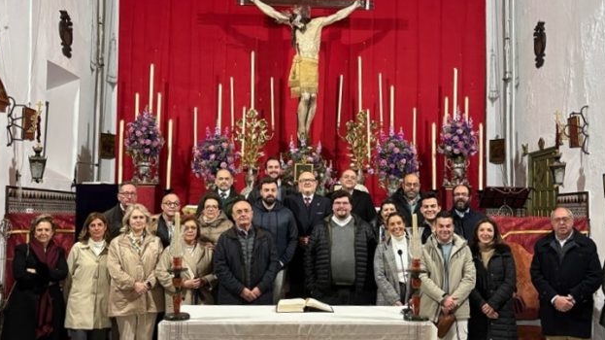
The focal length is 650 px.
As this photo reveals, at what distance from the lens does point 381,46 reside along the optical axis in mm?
9009

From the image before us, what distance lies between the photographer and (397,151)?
6.98 meters

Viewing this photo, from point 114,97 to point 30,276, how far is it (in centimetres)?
442

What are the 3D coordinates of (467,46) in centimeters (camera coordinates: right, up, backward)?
(228, 171, -904)

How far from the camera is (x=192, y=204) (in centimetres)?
858

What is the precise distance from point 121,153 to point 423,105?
4046 millimetres

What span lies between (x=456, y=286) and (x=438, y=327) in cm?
33

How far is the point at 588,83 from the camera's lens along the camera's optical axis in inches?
259

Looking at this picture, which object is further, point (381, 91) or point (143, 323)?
point (381, 91)

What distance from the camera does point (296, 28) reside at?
8.11 meters

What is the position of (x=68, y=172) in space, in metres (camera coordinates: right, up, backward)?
(-2.90, -0.03, -8.16)

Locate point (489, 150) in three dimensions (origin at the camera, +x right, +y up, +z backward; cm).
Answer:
(255, 27, -884)

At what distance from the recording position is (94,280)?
5188 mm

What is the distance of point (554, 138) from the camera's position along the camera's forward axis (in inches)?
294

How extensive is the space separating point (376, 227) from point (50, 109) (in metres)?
4.67

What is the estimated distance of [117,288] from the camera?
5066 mm

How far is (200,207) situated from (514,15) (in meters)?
5.54

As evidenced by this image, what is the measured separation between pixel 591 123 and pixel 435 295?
9.76 ft

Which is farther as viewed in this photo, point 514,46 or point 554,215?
point 514,46

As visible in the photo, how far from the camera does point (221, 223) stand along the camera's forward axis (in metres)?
5.27

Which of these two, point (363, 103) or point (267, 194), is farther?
point (363, 103)

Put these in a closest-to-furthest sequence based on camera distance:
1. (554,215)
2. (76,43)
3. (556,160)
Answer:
(554,215) → (556,160) → (76,43)

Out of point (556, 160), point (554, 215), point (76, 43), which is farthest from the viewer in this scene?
point (76, 43)
